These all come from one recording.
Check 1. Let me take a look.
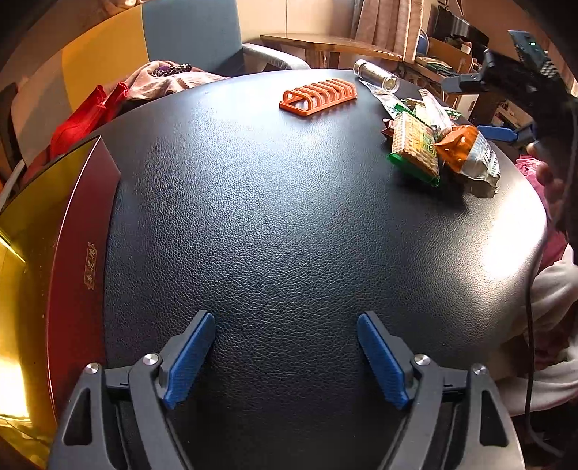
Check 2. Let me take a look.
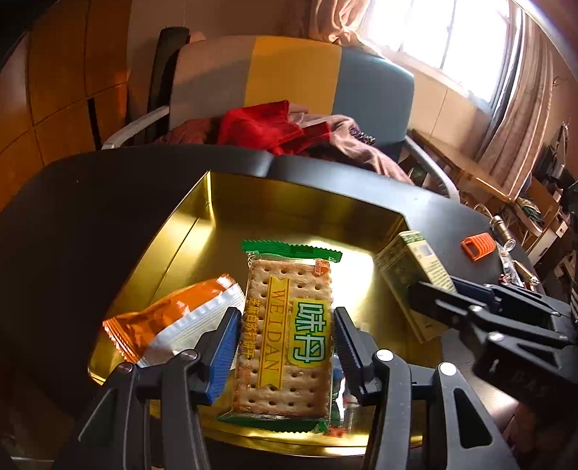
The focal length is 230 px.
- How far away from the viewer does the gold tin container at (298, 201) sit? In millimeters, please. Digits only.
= 298
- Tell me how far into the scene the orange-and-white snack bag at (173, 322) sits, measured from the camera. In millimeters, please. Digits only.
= 116
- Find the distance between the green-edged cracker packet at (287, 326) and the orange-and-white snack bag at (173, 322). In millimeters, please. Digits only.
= 71
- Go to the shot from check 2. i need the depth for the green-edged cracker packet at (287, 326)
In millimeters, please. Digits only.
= 104
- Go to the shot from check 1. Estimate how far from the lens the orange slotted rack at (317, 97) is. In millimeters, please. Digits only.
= 257
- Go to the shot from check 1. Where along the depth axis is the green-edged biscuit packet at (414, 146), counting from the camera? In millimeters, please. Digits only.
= 181
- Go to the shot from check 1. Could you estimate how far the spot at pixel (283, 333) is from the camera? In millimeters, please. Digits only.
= 120
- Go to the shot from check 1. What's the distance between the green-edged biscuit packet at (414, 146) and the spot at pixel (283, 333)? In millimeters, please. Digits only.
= 199
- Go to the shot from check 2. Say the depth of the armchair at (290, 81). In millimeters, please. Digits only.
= 797
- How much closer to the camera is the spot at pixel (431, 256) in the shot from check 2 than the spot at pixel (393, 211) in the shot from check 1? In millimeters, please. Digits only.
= 46
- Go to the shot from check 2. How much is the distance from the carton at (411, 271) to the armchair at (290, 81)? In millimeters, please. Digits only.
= 959
